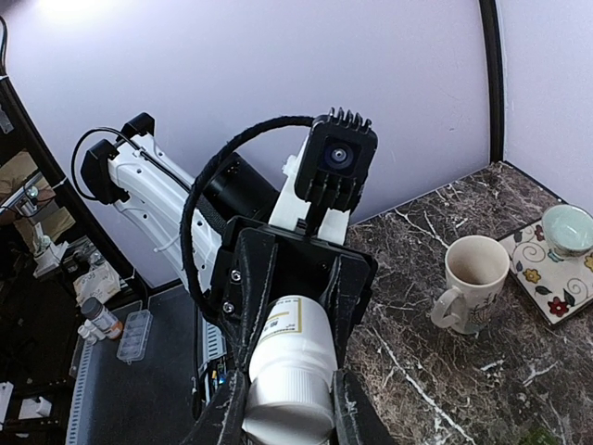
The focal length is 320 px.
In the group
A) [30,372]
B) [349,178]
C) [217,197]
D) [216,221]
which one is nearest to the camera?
[349,178]

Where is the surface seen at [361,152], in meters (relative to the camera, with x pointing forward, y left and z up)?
(0.159, -0.038, 0.037)

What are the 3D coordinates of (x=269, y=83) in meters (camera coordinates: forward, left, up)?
(0.552, 0.035, 0.259)

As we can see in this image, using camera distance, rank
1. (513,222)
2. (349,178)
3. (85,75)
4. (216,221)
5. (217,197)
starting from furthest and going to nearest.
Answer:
(513,222) → (85,75) → (216,221) → (217,197) → (349,178)

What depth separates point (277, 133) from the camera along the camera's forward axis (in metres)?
0.610

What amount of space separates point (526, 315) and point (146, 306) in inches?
31.30

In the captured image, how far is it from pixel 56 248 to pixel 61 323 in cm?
151.3

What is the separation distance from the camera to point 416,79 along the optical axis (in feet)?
1.973

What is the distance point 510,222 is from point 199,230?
60.3 centimetres

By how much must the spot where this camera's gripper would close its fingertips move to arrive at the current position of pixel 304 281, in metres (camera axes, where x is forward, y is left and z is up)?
(0.095, -0.009, 0.017)

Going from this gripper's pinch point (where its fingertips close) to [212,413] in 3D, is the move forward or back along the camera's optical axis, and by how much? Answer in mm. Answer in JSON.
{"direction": "back", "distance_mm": 26}

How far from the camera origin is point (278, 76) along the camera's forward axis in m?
0.548

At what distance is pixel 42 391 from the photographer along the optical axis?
546mm

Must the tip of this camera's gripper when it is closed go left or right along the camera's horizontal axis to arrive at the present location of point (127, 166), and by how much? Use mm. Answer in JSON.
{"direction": "left", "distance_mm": 181}

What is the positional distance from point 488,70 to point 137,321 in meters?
1.037

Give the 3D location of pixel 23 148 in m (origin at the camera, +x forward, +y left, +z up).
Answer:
(0.549, 0.617, 0.174)

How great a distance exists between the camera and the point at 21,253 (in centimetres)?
268.4

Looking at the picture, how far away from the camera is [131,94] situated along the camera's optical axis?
49.9 centimetres

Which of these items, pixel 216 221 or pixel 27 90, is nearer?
pixel 216 221

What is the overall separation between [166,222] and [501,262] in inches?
18.02

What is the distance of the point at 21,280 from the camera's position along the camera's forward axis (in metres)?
2.629

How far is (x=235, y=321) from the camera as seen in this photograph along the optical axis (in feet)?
0.553

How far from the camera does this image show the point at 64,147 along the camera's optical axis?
0.512 metres

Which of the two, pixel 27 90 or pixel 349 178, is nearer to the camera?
pixel 349 178

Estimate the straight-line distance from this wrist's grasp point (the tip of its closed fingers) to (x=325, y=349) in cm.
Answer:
1.7

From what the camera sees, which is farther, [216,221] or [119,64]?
[119,64]

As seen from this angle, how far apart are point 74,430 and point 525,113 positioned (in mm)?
1247
